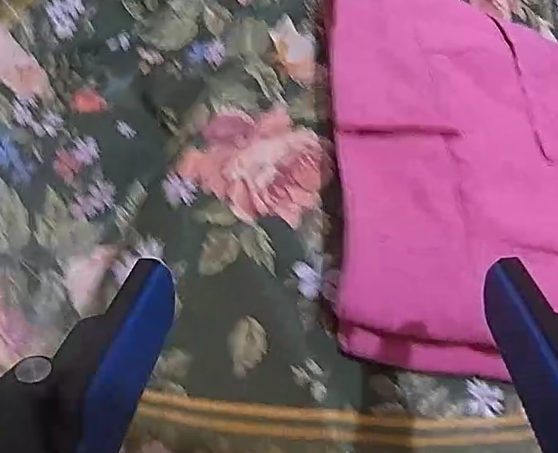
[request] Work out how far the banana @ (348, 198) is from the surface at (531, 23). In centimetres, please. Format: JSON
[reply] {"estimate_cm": null}
[request] If you measured straight from the surface at (311, 414) to the surface at (319, 369) with a ruler, what would you get? In centimetres, please. Format: JSON
[reply] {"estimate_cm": 1.6}
[request] Compute the norm of the vector from the floral bedspread @ (126, 114) to the surface at (69, 384). In centimetres, please. Format: JSON
[reply] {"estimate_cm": 22.8}
[request] Is distance camera to the surface at (419, 399) smaller than 33 centimeters? Format: JSON
[reply] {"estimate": true}
